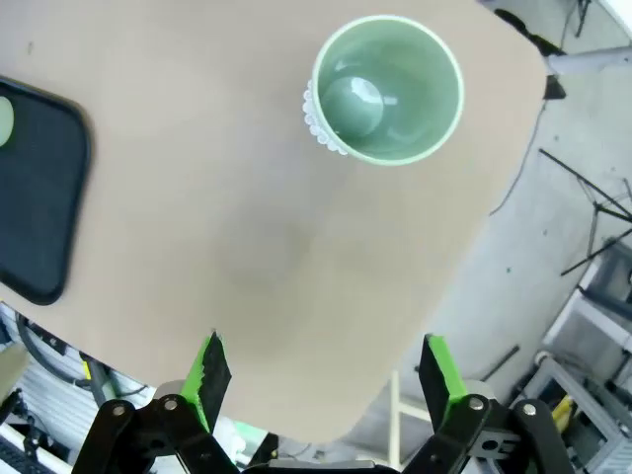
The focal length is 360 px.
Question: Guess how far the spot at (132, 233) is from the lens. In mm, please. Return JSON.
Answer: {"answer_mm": 360}

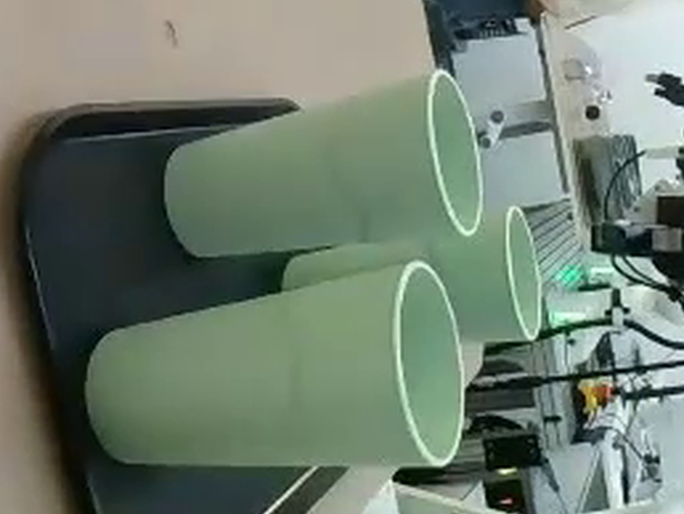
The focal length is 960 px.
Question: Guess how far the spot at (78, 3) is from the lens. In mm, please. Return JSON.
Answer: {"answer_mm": 462}

